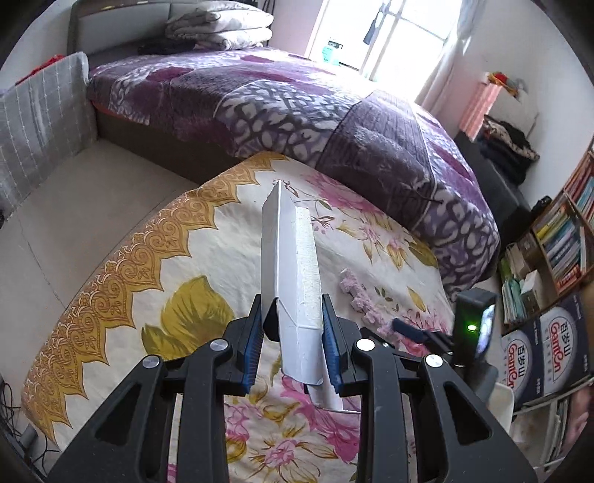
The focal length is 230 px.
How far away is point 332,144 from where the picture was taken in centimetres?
45.3

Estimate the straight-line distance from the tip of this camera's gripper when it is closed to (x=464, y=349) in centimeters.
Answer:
15.6

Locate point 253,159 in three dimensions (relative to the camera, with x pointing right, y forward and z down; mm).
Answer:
(-82, 455, -183)

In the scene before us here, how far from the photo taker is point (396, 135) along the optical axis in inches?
20.81

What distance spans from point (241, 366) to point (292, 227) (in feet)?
0.268

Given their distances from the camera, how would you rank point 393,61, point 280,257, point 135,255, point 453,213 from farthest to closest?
point 393,61 → point 453,213 → point 135,255 → point 280,257

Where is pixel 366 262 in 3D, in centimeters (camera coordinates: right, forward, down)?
(11.7, 34.9, 2.5)

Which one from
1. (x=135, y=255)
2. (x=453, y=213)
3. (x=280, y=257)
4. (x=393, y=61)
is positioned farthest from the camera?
(x=393, y=61)

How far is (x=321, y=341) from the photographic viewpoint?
0.309 ft

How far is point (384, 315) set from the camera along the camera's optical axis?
31.1 cm

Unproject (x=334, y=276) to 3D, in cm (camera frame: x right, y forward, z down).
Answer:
(6.0, 32.5, 4.4)

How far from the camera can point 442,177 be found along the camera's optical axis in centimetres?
47.7

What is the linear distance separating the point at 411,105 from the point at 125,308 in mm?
1677

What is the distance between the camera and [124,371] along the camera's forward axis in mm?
177

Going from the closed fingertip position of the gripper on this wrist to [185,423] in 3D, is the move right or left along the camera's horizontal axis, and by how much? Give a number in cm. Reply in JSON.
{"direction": "left", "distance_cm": 2.8}

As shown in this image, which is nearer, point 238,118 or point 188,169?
point 238,118

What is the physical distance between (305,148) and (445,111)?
2.202 metres

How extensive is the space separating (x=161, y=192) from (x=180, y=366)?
30.33 inches

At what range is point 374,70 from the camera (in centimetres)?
173.2

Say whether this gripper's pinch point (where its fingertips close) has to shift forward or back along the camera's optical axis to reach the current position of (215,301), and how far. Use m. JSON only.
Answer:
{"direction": "forward", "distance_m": 0.132}

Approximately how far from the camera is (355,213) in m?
0.420

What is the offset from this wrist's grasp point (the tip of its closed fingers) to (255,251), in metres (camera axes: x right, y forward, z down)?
(-0.051, 0.190, -0.028)

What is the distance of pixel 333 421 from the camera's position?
20.9 cm

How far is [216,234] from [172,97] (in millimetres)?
508

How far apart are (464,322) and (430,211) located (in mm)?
372

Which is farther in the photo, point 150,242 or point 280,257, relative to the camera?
point 150,242

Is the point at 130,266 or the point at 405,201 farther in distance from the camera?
the point at 405,201
